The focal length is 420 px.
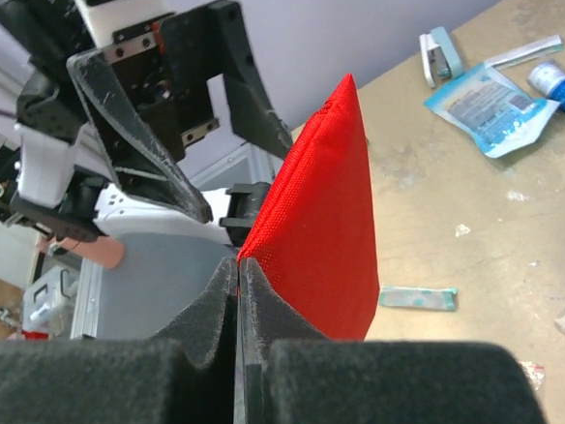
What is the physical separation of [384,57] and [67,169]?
54.9cm

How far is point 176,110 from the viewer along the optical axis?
0.308 metres

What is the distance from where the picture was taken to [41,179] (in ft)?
1.613

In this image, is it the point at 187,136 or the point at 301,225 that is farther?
the point at 187,136

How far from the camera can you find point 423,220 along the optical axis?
1.848ft

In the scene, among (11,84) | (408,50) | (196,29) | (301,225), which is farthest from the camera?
(408,50)

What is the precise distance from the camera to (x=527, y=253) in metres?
0.478

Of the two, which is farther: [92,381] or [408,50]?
[408,50]

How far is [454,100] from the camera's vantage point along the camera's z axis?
0.618 meters

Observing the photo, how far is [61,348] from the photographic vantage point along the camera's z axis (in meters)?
0.033

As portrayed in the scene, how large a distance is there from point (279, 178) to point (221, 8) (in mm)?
170

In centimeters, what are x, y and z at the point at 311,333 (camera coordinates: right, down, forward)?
(0.5, 2.4, 8.4)

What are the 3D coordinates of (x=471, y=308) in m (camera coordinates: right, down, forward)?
(0.207, 0.106, 0.480)

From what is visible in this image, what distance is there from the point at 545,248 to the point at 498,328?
100 mm

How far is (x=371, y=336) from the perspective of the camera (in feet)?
1.710

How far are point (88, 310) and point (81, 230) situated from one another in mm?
391

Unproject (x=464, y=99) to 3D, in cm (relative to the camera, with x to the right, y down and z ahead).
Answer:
(25.0, -15.5, 60.6)

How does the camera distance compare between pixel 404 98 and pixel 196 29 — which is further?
pixel 404 98

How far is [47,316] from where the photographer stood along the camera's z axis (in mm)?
1313

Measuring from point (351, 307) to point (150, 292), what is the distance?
64.2cm

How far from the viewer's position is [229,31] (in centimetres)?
28.9

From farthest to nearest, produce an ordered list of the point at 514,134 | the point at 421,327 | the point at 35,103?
1. the point at 514,134
2. the point at 421,327
3. the point at 35,103
